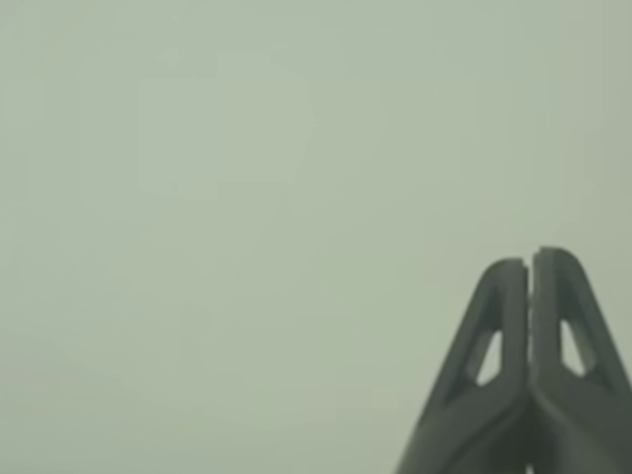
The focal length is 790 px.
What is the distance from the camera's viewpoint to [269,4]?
69.8 cm

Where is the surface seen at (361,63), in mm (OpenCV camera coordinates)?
(40, -154, 713)

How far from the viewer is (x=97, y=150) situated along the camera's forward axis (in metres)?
0.796

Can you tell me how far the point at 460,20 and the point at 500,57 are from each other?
0.161 feet

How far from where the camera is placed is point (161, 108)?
30.08 inches

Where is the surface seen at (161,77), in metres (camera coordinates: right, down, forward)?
(-0.129, -0.140, 0.746)

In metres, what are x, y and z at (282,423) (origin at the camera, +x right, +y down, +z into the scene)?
(-0.034, 0.209, 0.947)

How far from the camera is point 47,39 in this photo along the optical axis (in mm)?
744

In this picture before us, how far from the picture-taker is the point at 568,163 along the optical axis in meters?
0.735

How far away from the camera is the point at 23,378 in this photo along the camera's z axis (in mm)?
959

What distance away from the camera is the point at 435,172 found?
29.85 inches

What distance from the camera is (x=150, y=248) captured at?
2.776 ft

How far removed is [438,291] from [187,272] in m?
0.249

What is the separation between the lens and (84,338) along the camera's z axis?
3.017ft

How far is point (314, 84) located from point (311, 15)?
62mm
